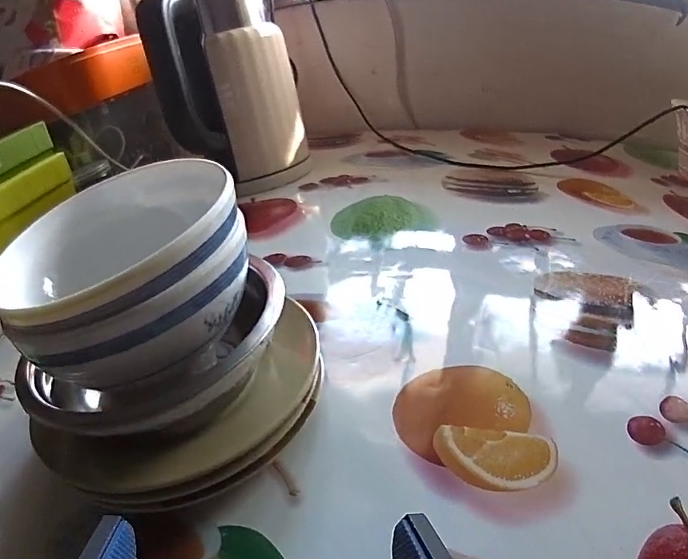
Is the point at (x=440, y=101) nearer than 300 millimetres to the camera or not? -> No
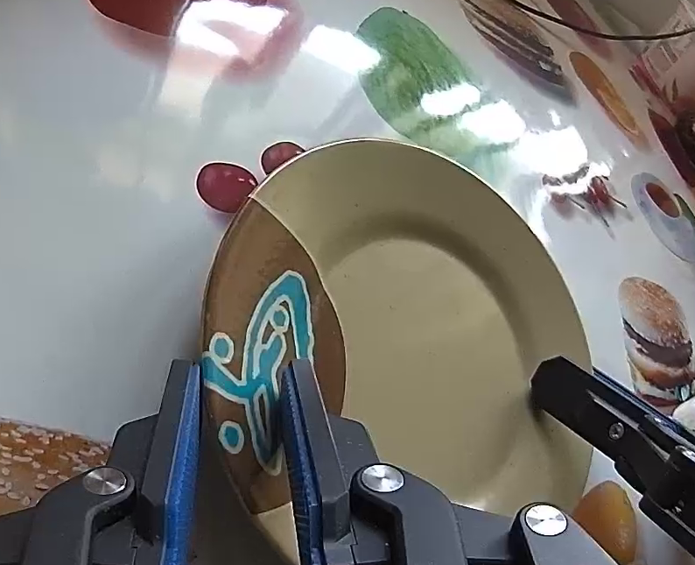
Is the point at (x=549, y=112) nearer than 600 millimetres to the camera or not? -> Yes
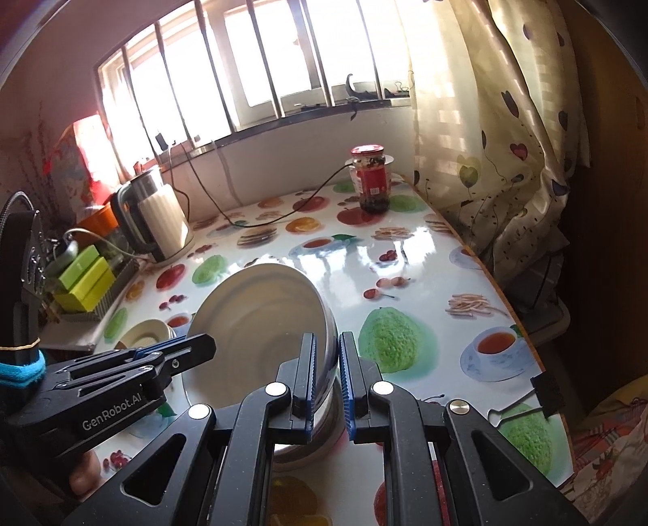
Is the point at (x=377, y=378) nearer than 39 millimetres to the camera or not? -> No
